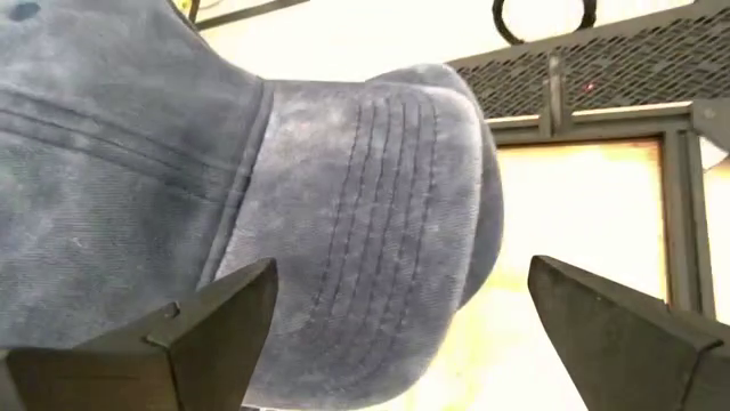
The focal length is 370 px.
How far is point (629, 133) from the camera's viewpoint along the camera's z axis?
0.290 m

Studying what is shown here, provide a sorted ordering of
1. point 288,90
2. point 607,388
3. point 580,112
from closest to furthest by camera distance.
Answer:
point 607,388 < point 288,90 < point 580,112

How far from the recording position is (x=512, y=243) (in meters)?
0.321

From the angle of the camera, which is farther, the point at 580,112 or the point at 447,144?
the point at 580,112

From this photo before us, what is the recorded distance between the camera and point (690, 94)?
276 mm

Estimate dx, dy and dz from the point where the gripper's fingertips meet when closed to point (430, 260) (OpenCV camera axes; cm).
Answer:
(0.8, -0.3, 0.1)

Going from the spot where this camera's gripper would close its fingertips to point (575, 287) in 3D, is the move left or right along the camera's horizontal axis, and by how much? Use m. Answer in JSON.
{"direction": "right", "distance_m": 0.038}

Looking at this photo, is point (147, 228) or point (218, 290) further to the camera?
point (147, 228)

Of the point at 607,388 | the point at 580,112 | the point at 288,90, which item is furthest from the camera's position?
the point at 580,112

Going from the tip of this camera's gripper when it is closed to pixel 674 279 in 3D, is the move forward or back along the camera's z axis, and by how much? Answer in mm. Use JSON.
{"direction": "forward", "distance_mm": 152}

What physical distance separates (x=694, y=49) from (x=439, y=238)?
316 mm

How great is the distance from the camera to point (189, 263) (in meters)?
0.116

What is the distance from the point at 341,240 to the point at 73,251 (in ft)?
0.255

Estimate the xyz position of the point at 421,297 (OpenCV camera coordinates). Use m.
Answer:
(0.017, 0.027, 0.112)

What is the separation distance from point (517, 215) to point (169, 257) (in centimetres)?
28.6

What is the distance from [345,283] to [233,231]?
0.039m

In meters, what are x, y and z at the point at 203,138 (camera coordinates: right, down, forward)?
(-0.051, -0.022, 0.116)

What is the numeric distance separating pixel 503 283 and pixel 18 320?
30.7cm

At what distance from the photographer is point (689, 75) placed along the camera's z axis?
0.280 metres

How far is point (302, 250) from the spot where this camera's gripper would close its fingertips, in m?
0.031

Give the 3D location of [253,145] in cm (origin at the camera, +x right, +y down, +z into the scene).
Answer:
(-3.7, -2.0, 11.9)

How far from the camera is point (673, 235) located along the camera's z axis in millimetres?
263

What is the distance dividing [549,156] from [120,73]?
1.034ft

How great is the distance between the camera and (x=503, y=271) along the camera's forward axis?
1.051 feet

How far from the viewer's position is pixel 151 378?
0.179 feet

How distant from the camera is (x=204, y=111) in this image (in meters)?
0.117

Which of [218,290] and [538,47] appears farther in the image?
[538,47]
